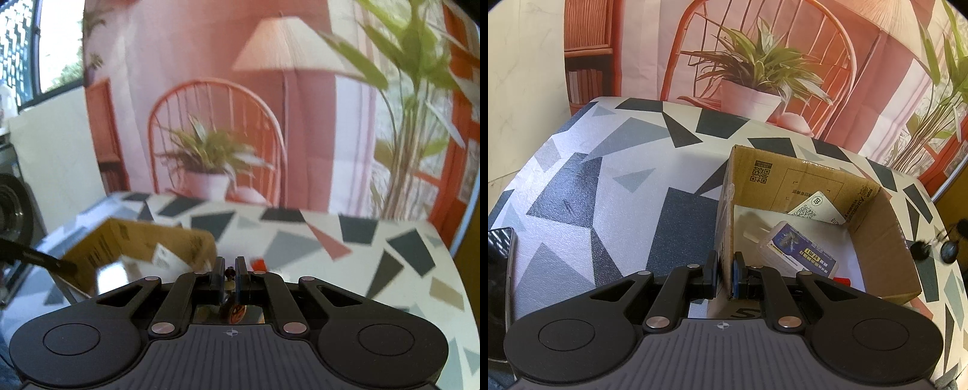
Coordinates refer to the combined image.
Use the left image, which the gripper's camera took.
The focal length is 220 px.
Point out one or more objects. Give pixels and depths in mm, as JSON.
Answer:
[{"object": "box", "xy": [138, 240], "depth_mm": 354}]

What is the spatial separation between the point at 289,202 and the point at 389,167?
27.6 centimetres

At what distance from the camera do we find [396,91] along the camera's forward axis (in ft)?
1.045

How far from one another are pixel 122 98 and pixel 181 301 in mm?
746

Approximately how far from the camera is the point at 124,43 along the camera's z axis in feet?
1.665

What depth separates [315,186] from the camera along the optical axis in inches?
20.31

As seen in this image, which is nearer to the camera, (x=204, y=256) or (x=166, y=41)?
(x=204, y=256)

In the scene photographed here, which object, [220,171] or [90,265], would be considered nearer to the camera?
[90,265]

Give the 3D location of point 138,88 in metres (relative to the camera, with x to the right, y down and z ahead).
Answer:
(-0.275, -0.369, 0.569)

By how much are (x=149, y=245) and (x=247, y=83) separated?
0.397 m

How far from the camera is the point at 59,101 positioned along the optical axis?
0.965 m

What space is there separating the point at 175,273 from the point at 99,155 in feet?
2.297

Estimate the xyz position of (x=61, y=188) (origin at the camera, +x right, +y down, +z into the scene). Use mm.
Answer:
(-1128, -144, 1206)

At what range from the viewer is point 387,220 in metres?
0.460

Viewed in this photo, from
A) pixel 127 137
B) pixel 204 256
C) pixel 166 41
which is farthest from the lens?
pixel 127 137

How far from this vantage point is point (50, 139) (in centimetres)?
103.9

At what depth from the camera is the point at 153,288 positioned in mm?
79

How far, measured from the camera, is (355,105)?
14.92 inches
